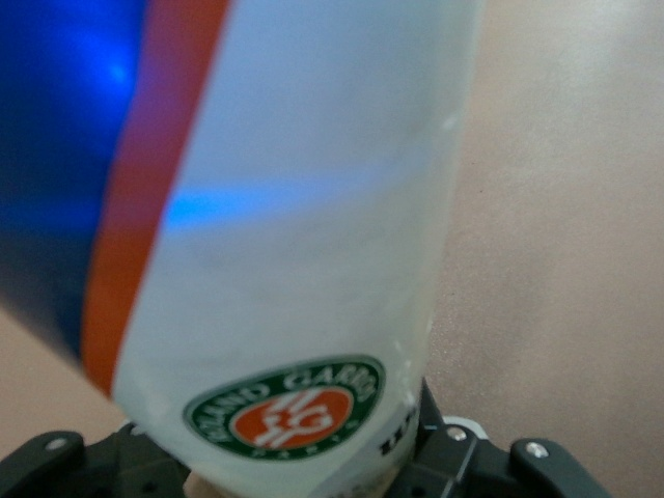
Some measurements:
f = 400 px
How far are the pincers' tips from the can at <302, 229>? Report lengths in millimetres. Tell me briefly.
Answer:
The Euclidean distance from the gripper fingertips to the can at <302, 229> is 129 millimetres.
